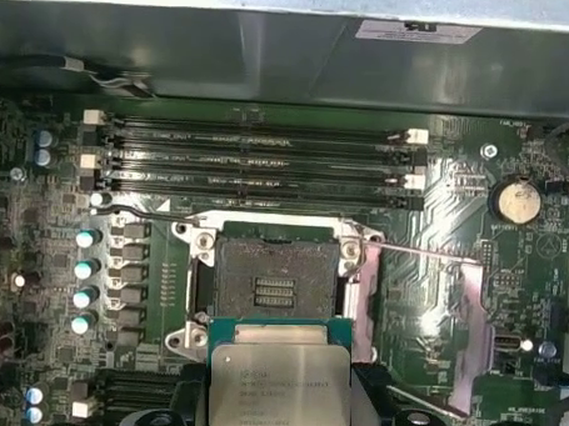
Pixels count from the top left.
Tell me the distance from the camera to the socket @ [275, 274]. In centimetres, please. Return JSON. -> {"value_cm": 24.1}
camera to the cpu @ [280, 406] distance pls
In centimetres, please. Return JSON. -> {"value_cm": 15.4}
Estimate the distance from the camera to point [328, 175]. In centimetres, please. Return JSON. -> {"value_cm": 24.1}
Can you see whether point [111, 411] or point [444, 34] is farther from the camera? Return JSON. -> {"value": "point [111, 411]"}
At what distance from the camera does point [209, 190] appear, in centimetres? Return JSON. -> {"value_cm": 23.9}
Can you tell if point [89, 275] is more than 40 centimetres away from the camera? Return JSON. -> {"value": false}
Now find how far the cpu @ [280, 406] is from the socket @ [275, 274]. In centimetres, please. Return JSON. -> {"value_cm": 9.1}
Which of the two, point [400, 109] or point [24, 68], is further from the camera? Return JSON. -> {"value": "point [400, 109]"}
